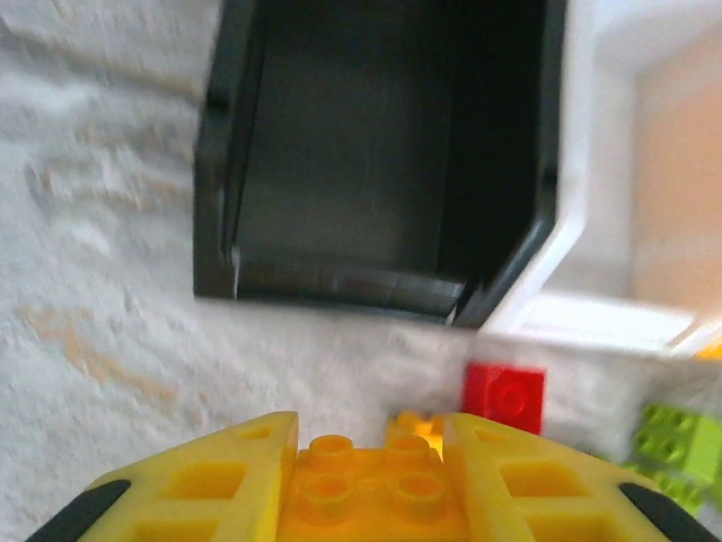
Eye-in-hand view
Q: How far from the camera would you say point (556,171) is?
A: Roughly 16 centimetres from the viewpoint.
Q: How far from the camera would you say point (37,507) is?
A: Roughly 17 centimetres from the viewpoint.
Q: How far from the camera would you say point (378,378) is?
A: Roughly 21 centimetres from the viewpoint.
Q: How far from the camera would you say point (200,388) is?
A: Roughly 19 centimetres from the viewpoint.
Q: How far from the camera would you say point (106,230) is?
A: Roughly 19 centimetres from the viewpoint.
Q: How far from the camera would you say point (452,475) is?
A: Roughly 8 centimetres from the viewpoint.
